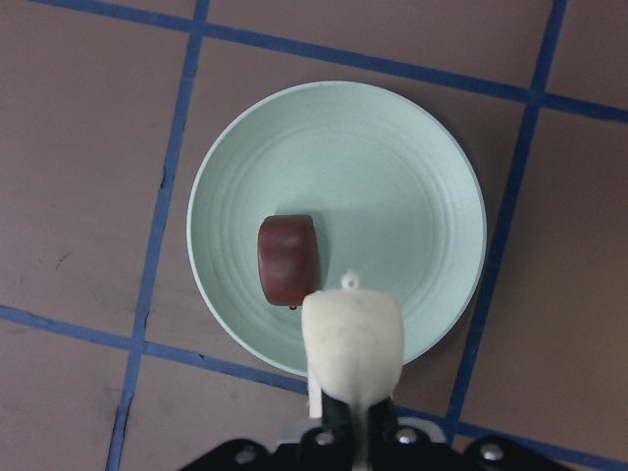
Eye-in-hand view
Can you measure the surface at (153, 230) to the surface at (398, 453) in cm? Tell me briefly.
About 27.5 centimeters, straight-line.

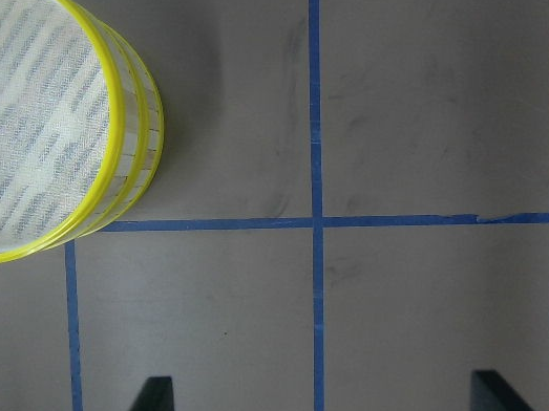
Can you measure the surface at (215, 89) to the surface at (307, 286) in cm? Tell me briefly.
About 20.9 centimeters, straight-line.

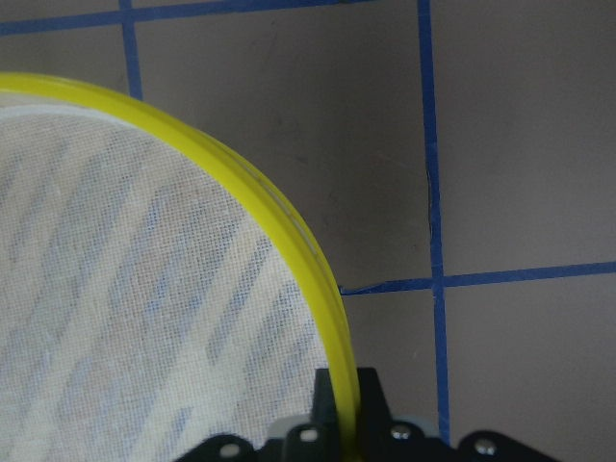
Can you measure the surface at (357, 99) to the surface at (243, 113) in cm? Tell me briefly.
About 9.3 centimeters, straight-line.

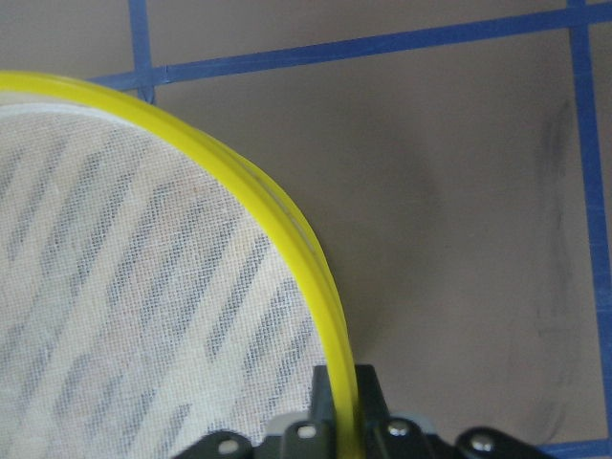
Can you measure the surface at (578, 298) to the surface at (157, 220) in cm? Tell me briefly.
About 22.1 centimeters, straight-line.

